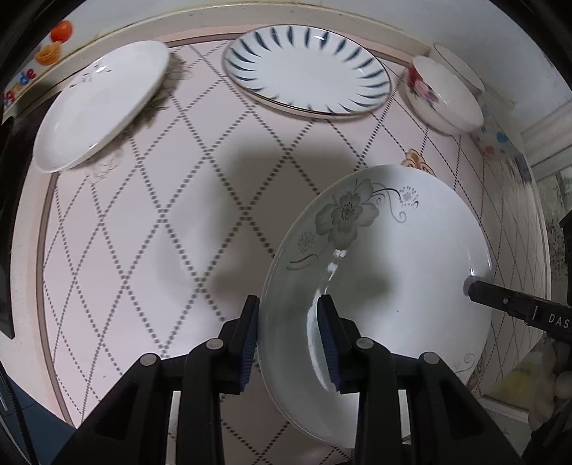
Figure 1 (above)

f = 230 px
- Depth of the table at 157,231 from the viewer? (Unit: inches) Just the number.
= 6.3
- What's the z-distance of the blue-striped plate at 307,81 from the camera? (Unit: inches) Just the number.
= 8.4
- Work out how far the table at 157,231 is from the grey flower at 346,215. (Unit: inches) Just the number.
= 5.6
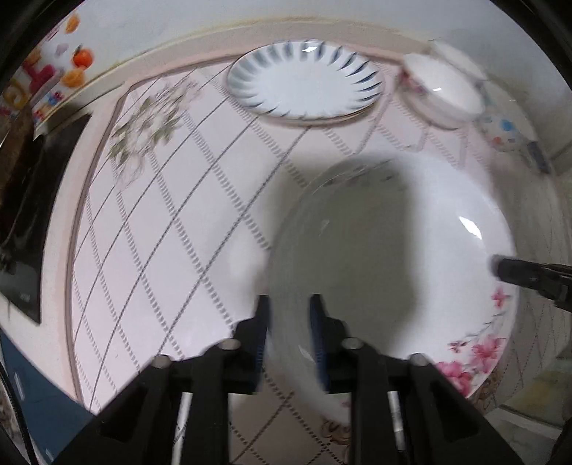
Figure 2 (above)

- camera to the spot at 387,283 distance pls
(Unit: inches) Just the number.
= 6.5
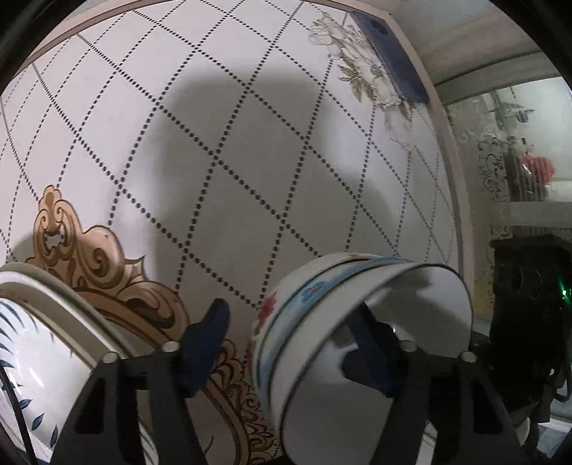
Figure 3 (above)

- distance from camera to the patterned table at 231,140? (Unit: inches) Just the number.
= 5.7
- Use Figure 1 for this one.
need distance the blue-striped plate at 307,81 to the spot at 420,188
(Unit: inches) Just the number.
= 6.7
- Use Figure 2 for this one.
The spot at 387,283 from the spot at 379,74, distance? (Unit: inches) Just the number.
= 12.0
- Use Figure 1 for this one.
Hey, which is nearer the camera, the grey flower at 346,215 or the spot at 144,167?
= grey flower at 346,215
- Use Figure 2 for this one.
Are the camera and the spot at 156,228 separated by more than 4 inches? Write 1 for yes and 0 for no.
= 1
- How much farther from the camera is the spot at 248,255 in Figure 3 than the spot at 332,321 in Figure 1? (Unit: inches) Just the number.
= 2.5
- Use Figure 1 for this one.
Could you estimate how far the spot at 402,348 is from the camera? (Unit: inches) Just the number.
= 5.5
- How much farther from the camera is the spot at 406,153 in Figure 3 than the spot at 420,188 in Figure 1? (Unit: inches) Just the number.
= 2.3
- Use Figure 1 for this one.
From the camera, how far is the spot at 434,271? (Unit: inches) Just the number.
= 6.0
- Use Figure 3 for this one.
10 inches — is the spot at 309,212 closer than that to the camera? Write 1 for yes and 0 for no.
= 1
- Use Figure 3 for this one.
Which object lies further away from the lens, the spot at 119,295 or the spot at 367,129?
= spot at 367,129
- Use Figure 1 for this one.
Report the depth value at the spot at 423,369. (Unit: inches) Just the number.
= 2.1
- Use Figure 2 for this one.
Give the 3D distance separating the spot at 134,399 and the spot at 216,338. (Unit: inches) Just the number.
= 5.5
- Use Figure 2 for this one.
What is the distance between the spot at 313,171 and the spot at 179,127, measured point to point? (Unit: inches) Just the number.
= 7.3
